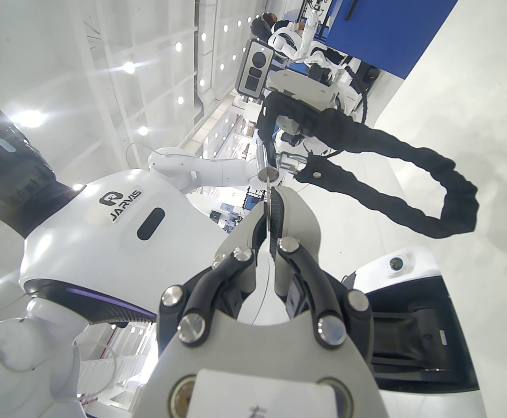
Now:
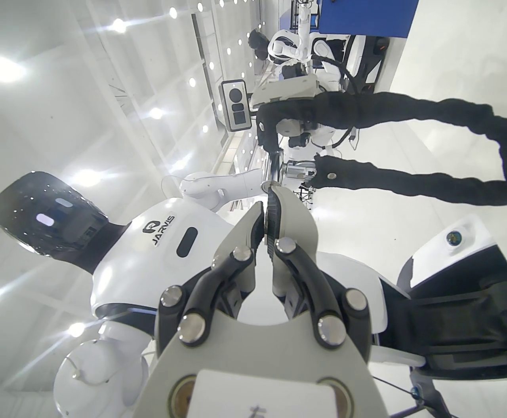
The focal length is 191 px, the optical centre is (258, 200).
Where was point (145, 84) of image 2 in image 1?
[126, 32]
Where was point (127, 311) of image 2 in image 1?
[65, 290]
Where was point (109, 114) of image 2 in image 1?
[75, 53]
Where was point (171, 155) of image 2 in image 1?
[135, 118]
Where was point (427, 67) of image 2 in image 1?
[414, 110]
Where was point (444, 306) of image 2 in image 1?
[373, 318]
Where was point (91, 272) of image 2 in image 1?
[24, 236]
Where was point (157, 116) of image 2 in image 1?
[129, 72]
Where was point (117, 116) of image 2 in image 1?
[83, 58]
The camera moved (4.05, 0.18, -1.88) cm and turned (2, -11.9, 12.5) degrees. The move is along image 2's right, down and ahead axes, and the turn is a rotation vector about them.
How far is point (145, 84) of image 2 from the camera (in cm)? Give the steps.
In image 1: (126, 32)
Lens distortion: too large to triangulate
Estimated depth ≈ 327.0 cm
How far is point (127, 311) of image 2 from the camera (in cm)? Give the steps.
In image 1: (65, 290)
Lens distortion: too large to triangulate
Estimated depth ≈ 31.8 cm
